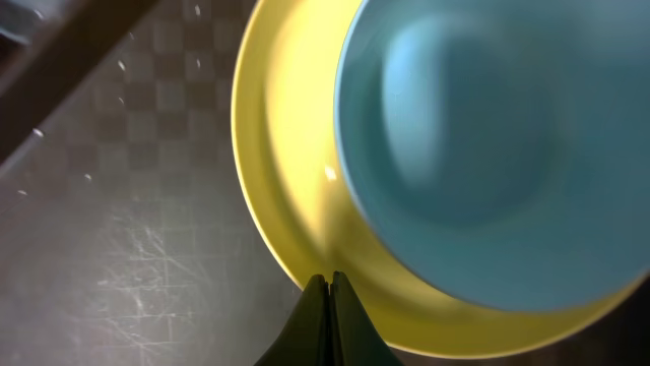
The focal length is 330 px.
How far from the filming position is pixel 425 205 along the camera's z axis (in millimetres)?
135

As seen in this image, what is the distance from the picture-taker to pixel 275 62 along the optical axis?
0.422 feet

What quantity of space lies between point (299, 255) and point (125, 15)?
12.1 cm

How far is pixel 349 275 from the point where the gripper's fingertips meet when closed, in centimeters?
4.2

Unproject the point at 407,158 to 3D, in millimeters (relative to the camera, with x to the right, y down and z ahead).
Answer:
(35, -10, 136)

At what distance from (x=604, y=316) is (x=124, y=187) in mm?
229

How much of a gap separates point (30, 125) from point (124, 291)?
79 mm

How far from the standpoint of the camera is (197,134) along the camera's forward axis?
0.142 meters

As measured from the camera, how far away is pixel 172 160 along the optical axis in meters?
0.141

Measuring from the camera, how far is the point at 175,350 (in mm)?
144

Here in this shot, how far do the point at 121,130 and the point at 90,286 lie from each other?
6.8 centimetres

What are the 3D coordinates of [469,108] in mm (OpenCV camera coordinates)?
(62, -30, 137)

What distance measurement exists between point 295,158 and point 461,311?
0.309 ft

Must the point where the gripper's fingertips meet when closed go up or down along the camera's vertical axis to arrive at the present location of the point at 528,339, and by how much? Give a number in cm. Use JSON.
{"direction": "down", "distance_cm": 2.7}

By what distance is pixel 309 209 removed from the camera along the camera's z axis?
135 millimetres

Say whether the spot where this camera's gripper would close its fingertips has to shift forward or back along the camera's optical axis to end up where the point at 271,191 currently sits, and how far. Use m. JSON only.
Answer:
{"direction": "forward", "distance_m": 0.036}

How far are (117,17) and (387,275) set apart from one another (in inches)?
6.01

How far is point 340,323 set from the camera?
63 mm

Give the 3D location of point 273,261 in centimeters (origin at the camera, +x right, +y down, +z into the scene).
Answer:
(-2.1, 3.6, 14.6)

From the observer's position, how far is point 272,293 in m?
0.146

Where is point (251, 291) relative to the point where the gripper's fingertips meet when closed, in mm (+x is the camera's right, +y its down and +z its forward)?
(-31, 14, 51)

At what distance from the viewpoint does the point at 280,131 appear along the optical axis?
0.432 feet
